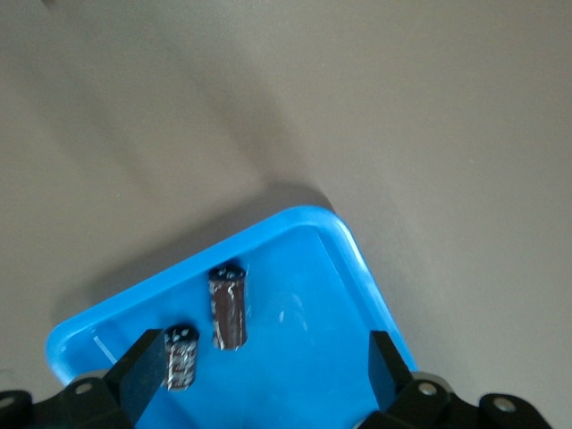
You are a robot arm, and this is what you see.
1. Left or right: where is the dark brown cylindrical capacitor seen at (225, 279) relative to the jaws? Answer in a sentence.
To reach the dark brown cylindrical capacitor seen at (225, 279), the hand has to go left.
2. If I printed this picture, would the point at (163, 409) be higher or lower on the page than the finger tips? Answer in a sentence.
In the picture, the point at (163, 409) appears lower than the finger tips.
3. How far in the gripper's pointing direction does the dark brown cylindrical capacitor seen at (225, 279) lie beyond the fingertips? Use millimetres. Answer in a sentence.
The dark brown cylindrical capacitor seen at (225, 279) lies ahead of the gripper tips, along the gripper axis, by 97 millimetres.
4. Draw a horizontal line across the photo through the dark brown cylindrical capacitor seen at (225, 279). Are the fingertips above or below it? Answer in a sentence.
The fingertips appear below the dark brown cylindrical capacitor seen at (225, 279) in the photo.
